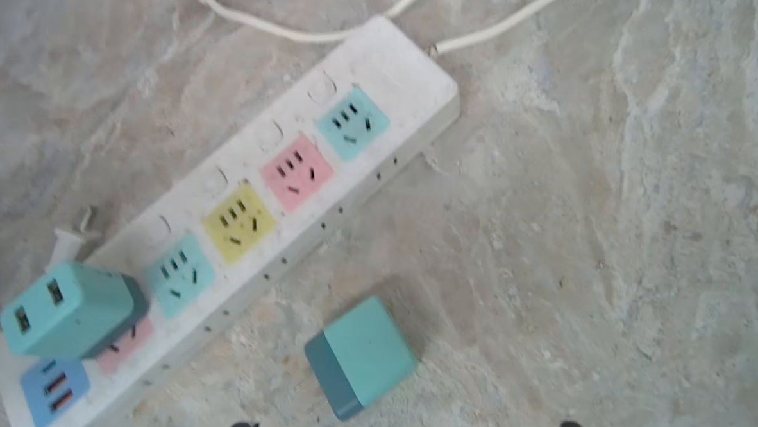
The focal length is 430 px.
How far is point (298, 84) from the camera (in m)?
0.289
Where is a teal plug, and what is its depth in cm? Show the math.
Location: (86, 304)
Edge pixels: (42, 277), (101, 350)
Size in the image = √((101 − 42)² + (350 − 277)²) = 94 px
True size ≈ 4.9 cm
Depth = focal length × true size ÷ size in the image = 430 × 4.9 ÷ 94 = 22.4 cm
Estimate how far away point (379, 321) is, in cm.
22.4
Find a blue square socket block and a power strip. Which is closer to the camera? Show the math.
Blue square socket block: pixel (360, 354), depth ≈ 22.0 cm
Power strip: pixel (270, 194), depth ≈ 25.9 cm
Compare the depths: 22.0 < 25.9
Answer: blue square socket block
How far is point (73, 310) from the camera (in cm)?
21.2
